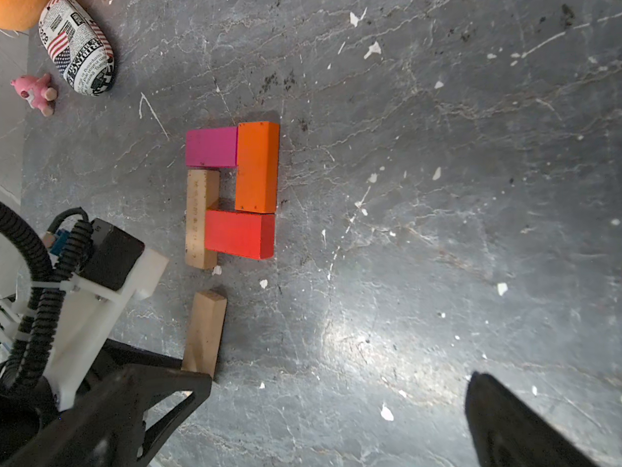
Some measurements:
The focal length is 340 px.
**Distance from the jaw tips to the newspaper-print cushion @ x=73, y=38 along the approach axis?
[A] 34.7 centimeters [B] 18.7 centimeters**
A

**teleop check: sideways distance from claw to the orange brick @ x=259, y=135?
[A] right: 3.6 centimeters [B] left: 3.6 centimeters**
B

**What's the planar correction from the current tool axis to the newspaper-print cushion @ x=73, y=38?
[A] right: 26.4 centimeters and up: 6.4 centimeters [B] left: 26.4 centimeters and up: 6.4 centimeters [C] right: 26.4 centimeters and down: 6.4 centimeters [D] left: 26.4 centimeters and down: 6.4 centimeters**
B

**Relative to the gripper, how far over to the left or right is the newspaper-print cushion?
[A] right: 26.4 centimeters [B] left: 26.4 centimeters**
B

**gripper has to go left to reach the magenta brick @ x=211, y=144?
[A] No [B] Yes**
B

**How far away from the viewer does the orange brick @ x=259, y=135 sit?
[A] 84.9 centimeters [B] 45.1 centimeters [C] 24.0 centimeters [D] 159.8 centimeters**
C

